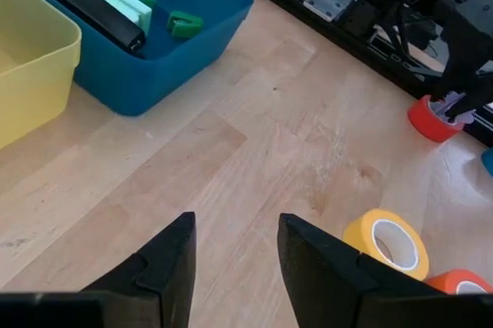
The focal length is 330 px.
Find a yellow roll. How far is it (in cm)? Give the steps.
Pixel: (379, 226)
Edge pixels: (354, 220), (428, 259)
Span in pixels = √((428 − 354)² + (259 − 220)²) = 84 px
Real span ≈ 6.2 cm
Depth = focal length × real span / span in pixels = 330 × 6.2 / 84 = 24.4 cm
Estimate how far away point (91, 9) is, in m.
0.26
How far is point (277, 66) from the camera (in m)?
0.39
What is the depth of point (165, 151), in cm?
26.5
